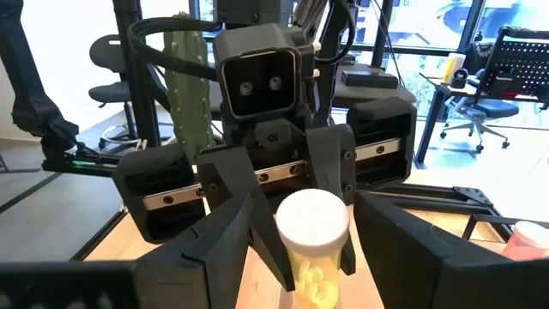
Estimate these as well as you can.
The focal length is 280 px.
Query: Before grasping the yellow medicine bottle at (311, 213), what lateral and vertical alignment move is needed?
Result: Adjust 0.1 cm right and 0.1 cm down.
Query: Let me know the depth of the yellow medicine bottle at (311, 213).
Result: The camera is 10.3 cm from the yellow medicine bottle at (311, 213).
